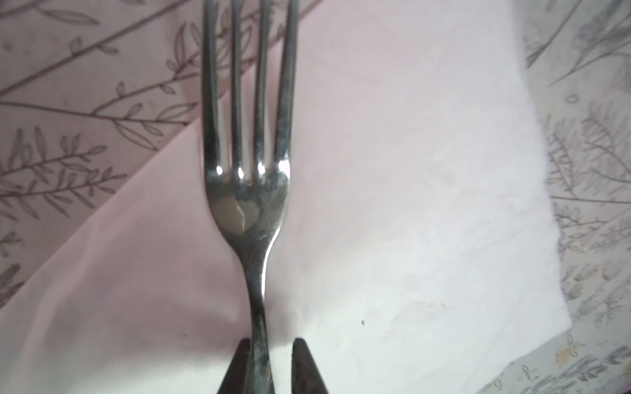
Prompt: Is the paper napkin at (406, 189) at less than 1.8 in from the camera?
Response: no

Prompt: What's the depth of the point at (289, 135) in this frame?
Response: 2.8 in

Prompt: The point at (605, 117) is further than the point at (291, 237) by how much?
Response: 1.3 in

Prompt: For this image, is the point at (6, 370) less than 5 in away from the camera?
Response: yes

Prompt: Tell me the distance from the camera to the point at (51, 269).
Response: 2.5 in

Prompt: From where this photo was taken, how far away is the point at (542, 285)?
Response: 5.8 in

